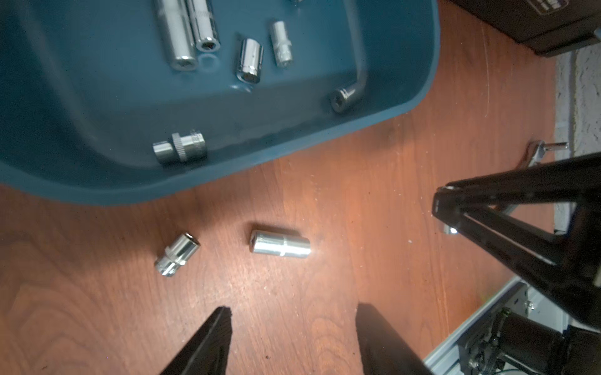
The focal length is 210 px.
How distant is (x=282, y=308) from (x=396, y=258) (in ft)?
0.467

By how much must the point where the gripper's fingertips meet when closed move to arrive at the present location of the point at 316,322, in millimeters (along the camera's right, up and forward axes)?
(18, -68, 107)

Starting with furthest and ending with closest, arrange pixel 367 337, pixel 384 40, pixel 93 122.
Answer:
1. pixel 384 40
2. pixel 93 122
3. pixel 367 337

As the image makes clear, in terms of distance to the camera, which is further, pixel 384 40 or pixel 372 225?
pixel 372 225

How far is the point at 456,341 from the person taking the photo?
0.308 m

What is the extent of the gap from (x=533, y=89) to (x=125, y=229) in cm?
58.9

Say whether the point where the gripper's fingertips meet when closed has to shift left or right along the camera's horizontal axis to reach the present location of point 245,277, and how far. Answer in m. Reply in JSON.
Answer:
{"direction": "left", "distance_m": 0.041}

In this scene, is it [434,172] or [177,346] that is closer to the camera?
[177,346]

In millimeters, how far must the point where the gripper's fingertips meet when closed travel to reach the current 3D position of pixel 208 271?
91

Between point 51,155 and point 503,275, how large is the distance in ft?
1.816

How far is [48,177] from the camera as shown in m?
0.074

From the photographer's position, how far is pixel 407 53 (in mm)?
163

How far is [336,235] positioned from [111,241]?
17.1cm

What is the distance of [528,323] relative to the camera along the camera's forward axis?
312 millimetres

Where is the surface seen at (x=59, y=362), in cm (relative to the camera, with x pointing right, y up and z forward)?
(-14.3, -9.7, 12.5)

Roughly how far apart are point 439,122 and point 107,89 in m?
0.317

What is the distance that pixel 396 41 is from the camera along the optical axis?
16.9cm

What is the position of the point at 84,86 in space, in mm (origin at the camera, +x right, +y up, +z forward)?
(-120, 55, 118)

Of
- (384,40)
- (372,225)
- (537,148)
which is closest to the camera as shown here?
(384,40)

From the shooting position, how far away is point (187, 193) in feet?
0.484

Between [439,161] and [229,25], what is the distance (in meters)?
0.265

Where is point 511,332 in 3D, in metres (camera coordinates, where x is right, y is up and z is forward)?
(0.326, -0.201, 0.317)

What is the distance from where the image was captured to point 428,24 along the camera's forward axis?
149 millimetres

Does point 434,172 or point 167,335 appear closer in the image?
point 167,335

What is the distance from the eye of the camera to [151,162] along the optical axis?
0.132m

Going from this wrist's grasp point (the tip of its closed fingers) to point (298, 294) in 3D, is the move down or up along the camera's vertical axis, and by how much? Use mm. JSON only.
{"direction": "down", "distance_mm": 39}

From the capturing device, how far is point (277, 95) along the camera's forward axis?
0.165 m
